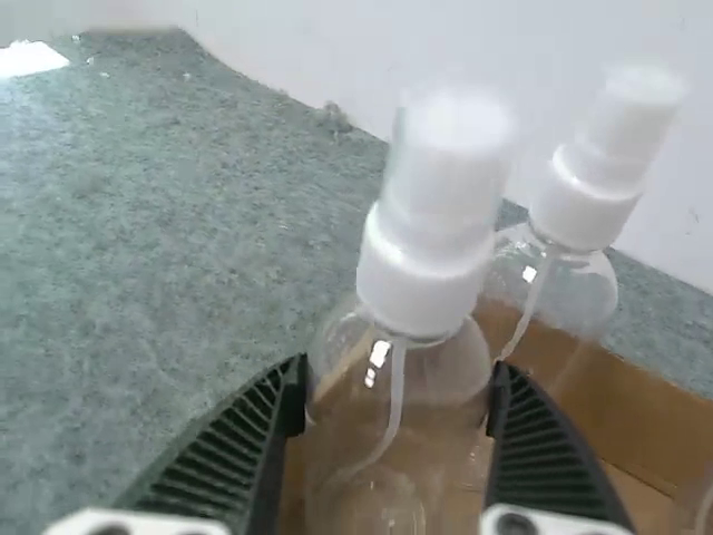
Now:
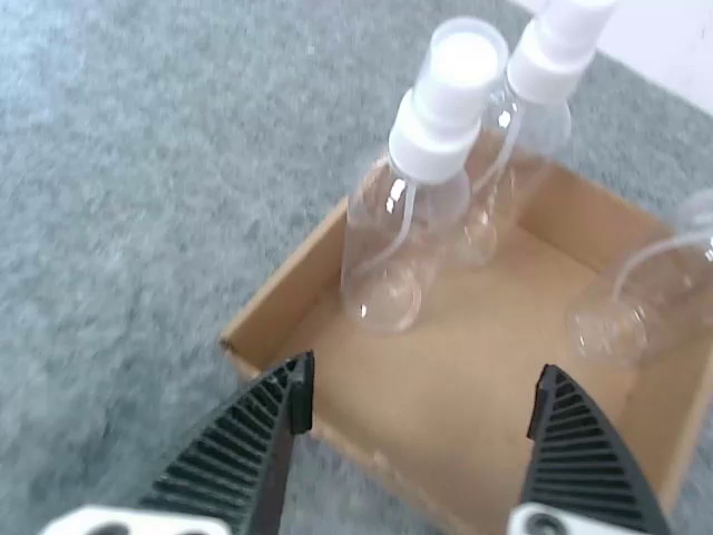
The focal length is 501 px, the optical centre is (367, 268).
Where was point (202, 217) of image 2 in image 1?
[124, 413]
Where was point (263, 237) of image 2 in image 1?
hidden
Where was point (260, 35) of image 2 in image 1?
[229, 213]
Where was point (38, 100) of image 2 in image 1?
out of view
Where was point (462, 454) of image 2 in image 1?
out of view
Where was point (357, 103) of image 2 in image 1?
[333, 278]
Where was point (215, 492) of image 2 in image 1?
on the gripper
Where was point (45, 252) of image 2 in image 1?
out of view
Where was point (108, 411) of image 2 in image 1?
out of view
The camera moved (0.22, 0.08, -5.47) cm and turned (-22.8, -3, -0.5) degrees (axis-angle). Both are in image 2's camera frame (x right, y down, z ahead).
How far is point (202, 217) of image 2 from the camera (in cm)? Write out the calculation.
In image 1: (124, 413)
Lens distortion: small
Without the rotation = (124, 413) rotated by (22.8, 3, 0.5) degrees = (163, 207)
Parallax in x = 163 - 202 = -39 px
Pixels from centre = 163 - 367 = -204 px
Depth = (focal length · move right - pixels from centre · move ahead) / parallax = (501 · 0.22 - (-204) · (-5.47)) / (-39) = (110.22 - 1115.88) / (-39) = -1005.66 / (-39) = 25.8 cm
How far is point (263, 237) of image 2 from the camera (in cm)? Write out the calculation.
In image 1: hidden, so can't triangulate
Depth by eye ≈ 25.8 cm
